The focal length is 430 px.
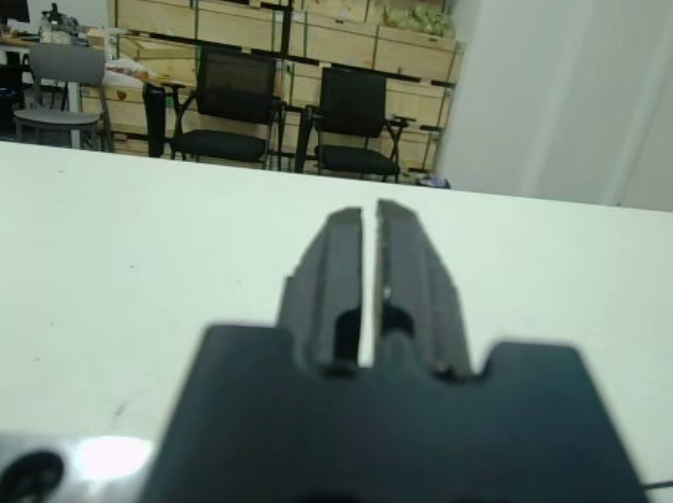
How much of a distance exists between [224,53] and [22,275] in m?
2.264

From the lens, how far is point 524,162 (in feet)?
8.338

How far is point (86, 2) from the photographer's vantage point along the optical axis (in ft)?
9.430

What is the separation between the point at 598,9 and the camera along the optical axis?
224.4 centimetres

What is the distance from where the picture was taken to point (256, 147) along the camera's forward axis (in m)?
2.242

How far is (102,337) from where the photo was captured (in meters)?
0.250

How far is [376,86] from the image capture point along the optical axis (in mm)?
2381

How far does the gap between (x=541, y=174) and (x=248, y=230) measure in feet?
8.371

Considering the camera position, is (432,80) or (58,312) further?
(432,80)

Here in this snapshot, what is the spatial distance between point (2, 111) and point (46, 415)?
3.196m

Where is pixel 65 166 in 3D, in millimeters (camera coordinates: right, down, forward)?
(-329, -103, 550)

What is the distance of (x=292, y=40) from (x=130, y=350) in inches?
99.06

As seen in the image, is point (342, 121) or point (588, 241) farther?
point (342, 121)

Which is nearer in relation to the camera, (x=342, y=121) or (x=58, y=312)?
(x=58, y=312)

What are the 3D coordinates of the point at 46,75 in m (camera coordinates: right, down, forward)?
(-1.435, -0.873, 2.235)

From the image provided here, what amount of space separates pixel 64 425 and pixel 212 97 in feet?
7.762

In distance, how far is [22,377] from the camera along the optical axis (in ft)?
0.707

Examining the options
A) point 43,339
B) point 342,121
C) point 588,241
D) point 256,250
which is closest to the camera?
point 43,339

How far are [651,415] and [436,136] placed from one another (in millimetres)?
2524

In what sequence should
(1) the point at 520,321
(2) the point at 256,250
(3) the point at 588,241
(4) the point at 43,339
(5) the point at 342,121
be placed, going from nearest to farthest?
(4) the point at 43,339 → (1) the point at 520,321 → (2) the point at 256,250 → (3) the point at 588,241 → (5) the point at 342,121

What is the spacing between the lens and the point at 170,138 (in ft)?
7.081

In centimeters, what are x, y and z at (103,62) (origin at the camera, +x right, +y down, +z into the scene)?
(-116.8, -95.4, 226.1)

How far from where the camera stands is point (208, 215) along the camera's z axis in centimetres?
45.0
